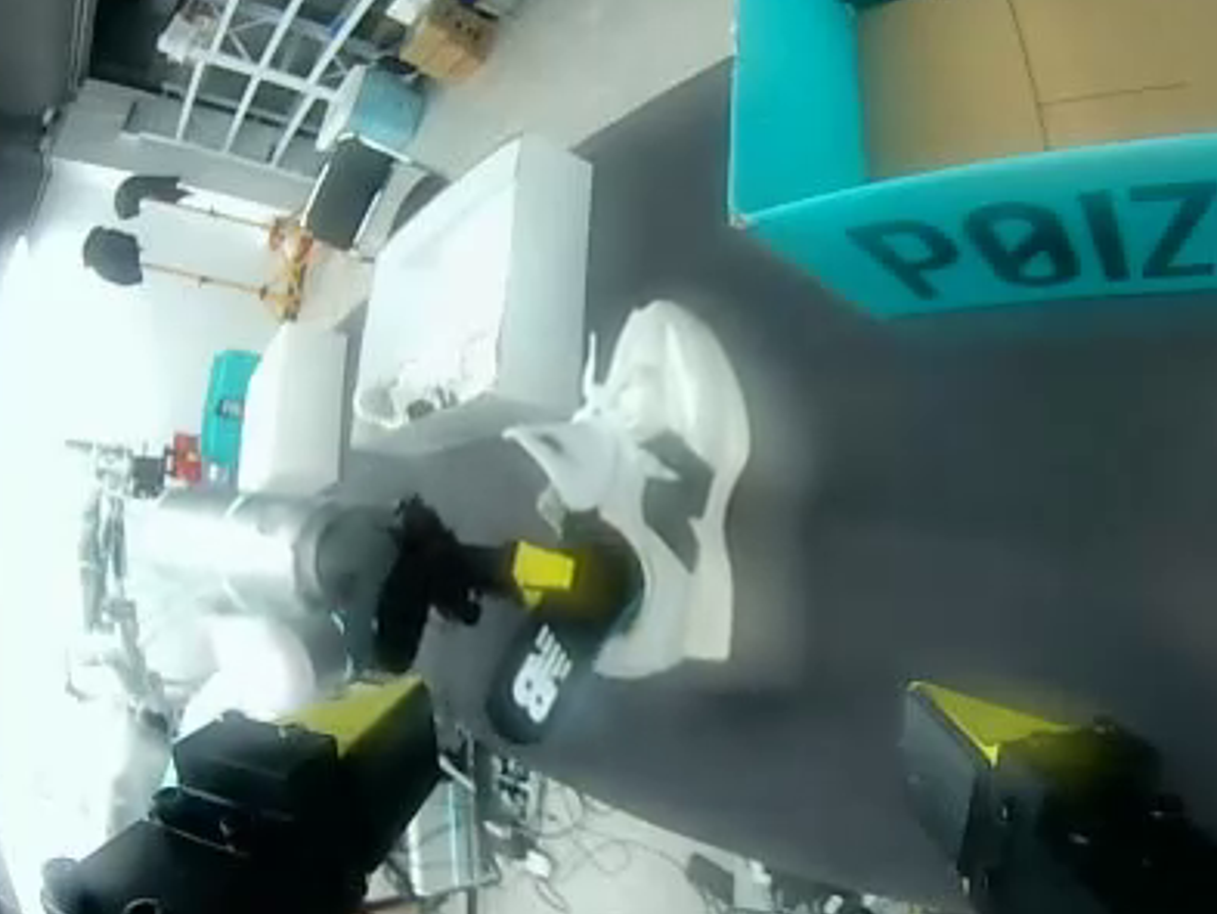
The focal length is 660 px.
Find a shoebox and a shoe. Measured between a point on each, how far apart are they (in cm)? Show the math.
Shoebox: pixel (1085, 44), depth ~ 31.8 cm
Shoe: pixel (651, 457), depth ~ 45.9 cm
Gap across the image ~ 41.1 cm
Depth gap = 45.9 - 31.8 = 14.1 cm
Straight-line distance = sqrt(gap across the image**2 + depth gap**2) = sqrt(41.1**2 + 14.1**2) = 43.5 cm
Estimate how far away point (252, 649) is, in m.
0.423
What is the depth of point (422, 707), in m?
0.104
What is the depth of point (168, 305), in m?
3.315
